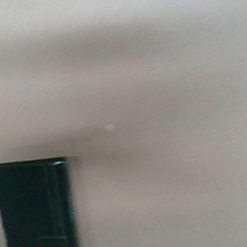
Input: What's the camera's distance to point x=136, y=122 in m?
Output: 0.36
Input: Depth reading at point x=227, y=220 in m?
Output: 0.39
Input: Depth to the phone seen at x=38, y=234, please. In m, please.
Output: 0.38
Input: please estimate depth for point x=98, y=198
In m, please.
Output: 0.38
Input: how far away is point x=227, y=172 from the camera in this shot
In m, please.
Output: 0.38
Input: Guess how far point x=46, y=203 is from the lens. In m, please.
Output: 0.37
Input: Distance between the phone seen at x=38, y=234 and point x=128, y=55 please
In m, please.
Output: 0.19
